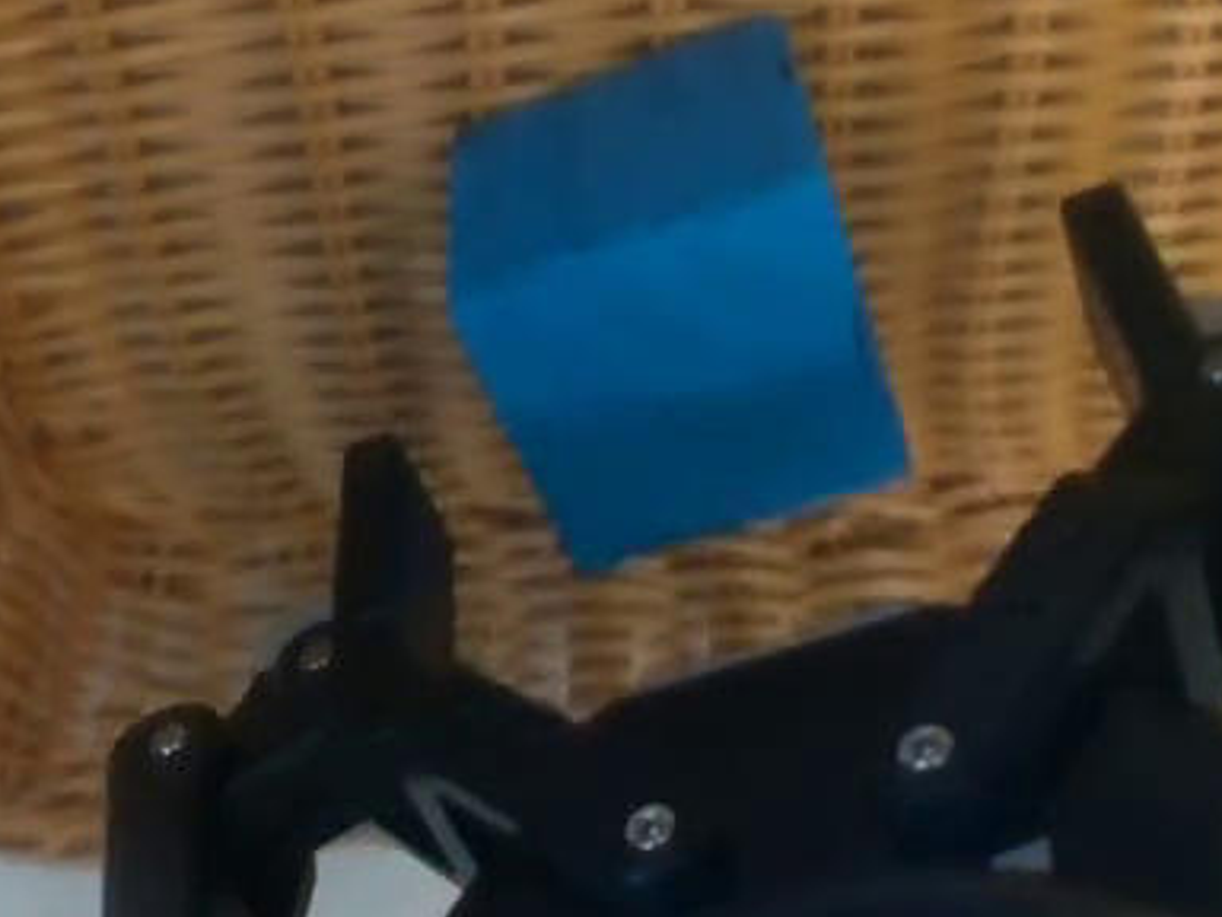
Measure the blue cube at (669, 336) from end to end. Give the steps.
Actual size ≈ 6.6 cm
Opposite edges: (592, 81), (728, 528)
Size in pixels = sqrt((728 - 592)^2 + (528 - 81)^2) = 467 px
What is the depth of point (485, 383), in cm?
25.1
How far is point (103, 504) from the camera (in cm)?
33.1
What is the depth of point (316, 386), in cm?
31.4
